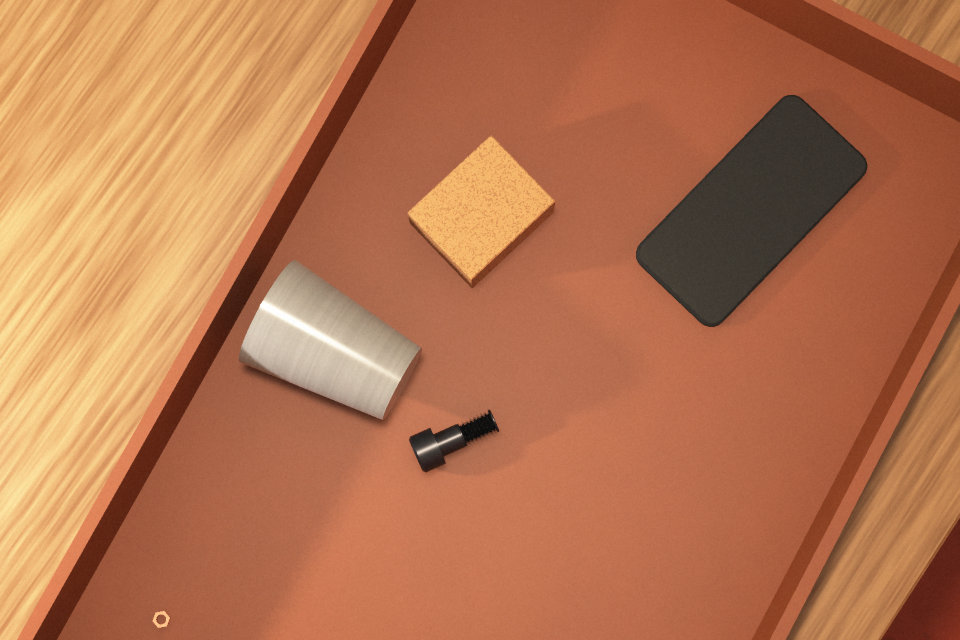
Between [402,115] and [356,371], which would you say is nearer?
[356,371]

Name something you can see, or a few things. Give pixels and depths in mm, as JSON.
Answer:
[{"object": "bolt", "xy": [449, 440], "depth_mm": 1231}, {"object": "cup", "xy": [328, 344], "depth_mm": 1192}]

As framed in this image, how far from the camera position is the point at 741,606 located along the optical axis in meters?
1.24

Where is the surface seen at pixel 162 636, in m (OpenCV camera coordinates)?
(-0.200, 0.199, 1.237)

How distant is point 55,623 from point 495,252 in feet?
1.16

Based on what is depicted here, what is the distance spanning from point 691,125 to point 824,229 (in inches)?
4.29

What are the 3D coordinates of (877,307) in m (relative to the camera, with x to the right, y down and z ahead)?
(0.255, -0.008, 1.260)

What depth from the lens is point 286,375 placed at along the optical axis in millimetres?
1208

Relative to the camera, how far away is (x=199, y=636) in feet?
4.06

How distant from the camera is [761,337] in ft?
4.13

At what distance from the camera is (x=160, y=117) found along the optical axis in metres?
1.28

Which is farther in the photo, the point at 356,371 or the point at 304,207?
the point at 304,207

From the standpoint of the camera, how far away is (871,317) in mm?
1259

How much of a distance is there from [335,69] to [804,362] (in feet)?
1.18

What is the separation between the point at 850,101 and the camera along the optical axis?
4.190 ft

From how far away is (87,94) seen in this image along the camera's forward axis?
128.4 centimetres

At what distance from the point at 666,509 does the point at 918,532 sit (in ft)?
0.53
